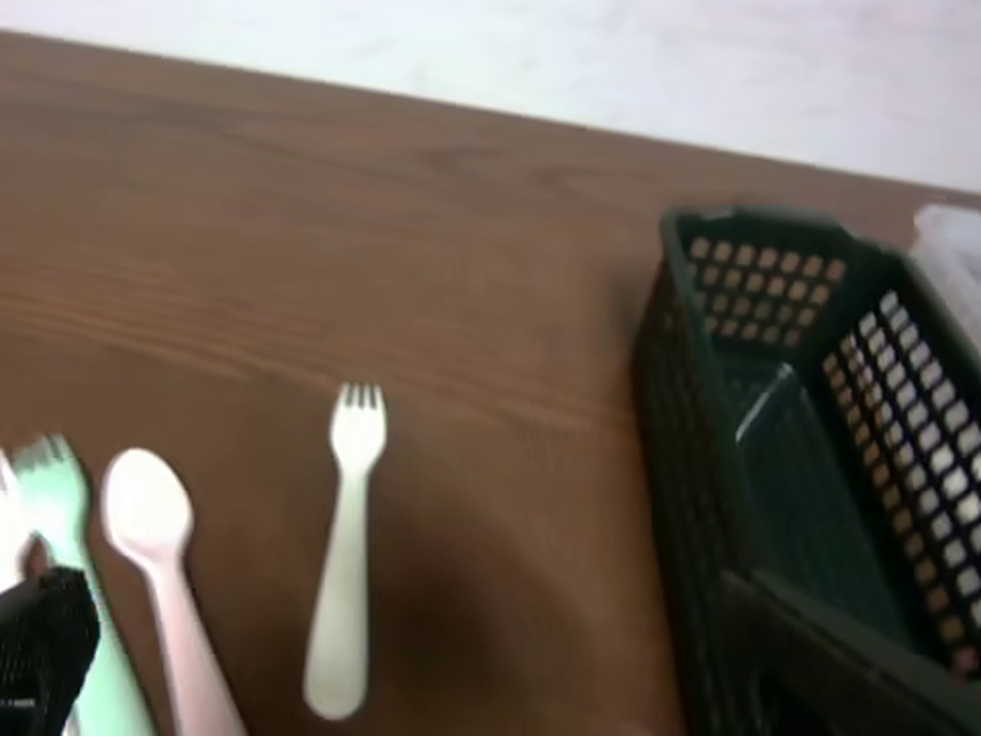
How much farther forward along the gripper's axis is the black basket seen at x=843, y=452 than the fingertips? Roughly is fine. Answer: About 8in.
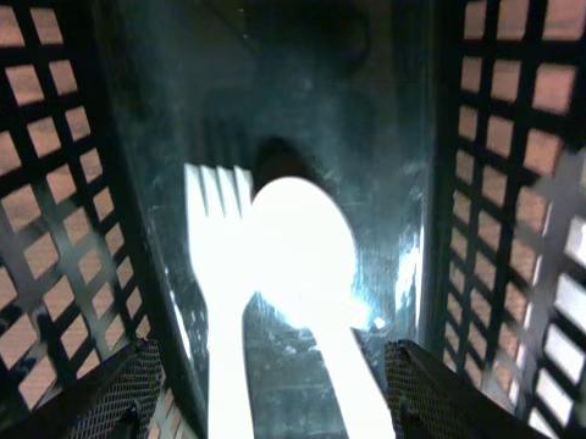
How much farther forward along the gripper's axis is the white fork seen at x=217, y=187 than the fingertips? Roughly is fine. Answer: About 2in.
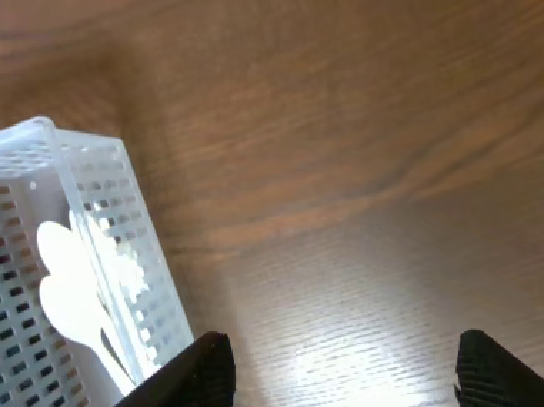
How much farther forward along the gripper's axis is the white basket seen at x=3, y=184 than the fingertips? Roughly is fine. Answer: About 10in.
